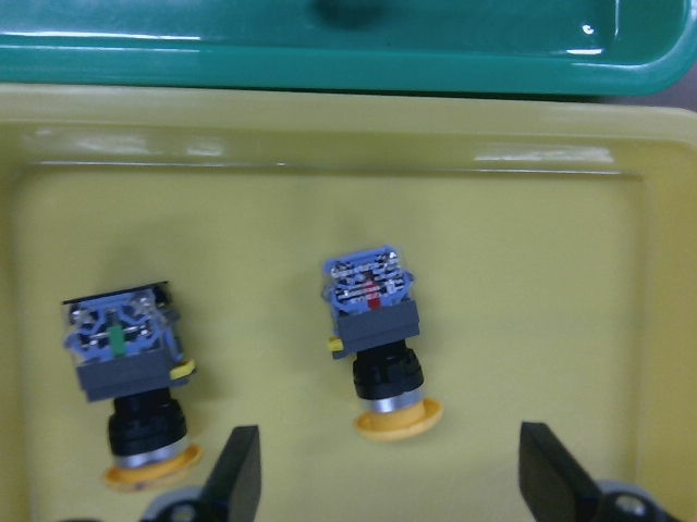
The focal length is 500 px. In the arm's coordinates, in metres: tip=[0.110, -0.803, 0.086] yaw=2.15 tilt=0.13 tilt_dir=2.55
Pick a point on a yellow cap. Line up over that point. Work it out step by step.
Yellow cap: pixel (405, 423)
Spot straight below the gripper: (370, 406)
Gap right in the picture ~ 0.015 m
Gap up in the picture ~ -0.008 m
Picture right, in the arm's axes = (cos(yaw), sin(yaw)) = (cos(2.15), sin(2.15)) = (-0.547, 0.837)
Picture up, in the arm's axes = (-sin(yaw), cos(yaw)) = (-0.837, -0.547)
Move = gap right * picture right + gap up * picture up = 0.015 * (-0.547, 0.837) + (-0.008) * (-0.837, -0.547) = (-0.002, 0.017) m
New position = tip + move = (0.110, -0.803) + (-0.002, 0.017) = (0.108, -0.786) m
Length of the move = sqrt((-0.002)**2 + 0.017**2) = 0.017 m
Lined up before moving (within 0.02 m)? 0.017 < 0.02, so yes
